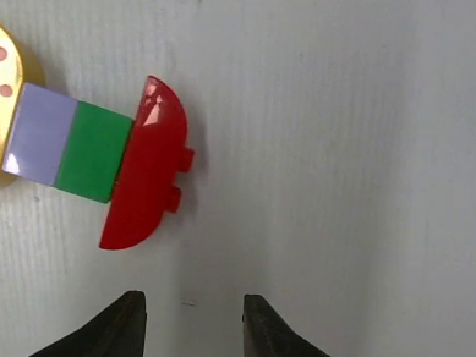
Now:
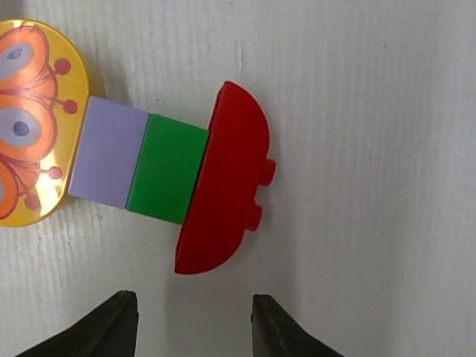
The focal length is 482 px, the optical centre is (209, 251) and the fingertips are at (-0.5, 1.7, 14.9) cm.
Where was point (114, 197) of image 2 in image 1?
[44, 175]
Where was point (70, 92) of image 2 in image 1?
[6, 77]
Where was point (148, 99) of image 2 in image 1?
[85, 91]
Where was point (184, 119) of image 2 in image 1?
[111, 107]
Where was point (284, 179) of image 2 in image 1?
[209, 168]
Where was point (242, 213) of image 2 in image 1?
[161, 196]
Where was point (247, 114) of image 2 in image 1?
[167, 106]
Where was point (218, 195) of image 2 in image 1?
[139, 177]
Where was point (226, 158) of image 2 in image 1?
[147, 144]
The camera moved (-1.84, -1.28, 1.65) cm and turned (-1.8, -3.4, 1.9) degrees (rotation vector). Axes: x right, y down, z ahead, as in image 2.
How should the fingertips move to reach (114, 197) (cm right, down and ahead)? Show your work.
Match in image 1: (44, 175)
Lens distortion: small
With the camera's turn undone = (44, 175) rotated by (1.8, 3.4, -1.9) degrees = (72, 166)
Parallax in x = 72 - 114 = -42 px
Pixels from centre = 72 - 209 = -137 px
Depth = (focal length * move right - pixels from centre * move ahead) / parallax = (482 * (-1.84) - (-137) * 1.65) / (-42) = (-886.88 - (-226.05)) / (-42) = -660.83 / (-42) = 15.7 cm
Right of the camera = (x - centre x) * depth / focal length = (114 - 209) * 15.7 / 482 = -3.1 cm
Down from the camera = (y - centre y) * depth / focal length = (197 - 251) * 15.7 / 482 = -1.8 cm
Offset = (right, down, depth) - fingertips = (-3.1, -1.8, 15.7) - (-0.5, 1.7, 14.9) = (-2.6, -3.5, 0.8) cm
Between the fingers? no
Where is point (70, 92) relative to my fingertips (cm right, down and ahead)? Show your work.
Match in image 1: (6, 77)
Lens distortion: small
With the camera's turn undone = (6, 77) rotated by (1.8, 3.4, -1.9) degrees = (31, 70)
Parallax in x = 31 - 70 = -39 px
Pixels from centre = 31 - 209 = -178 px
Depth = (focal length * move right - pixels from centre * move ahead) / parallax = (482 * (-1.84) - (-178) * 1.65) / (-39) = (-886.88 - (-293.7)) / (-39) = -593.18 / (-39) = 15.2 cm
Right of the camera = (x - centre x) * depth / focal length = (70 - 209) * 15.2 / 482 = -4.4 cm
Down from the camera = (y - centre y) * depth / focal length = (92 - 251) * 15.2 / 482 = -5.0 cm
Offset = (right, down, depth) - fingertips = (-4.4, -5.0, 15.2) - (-0.5, 1.7, 14.9) = (-3.9, -6.7, 0.3) cm
Between the fingers? no
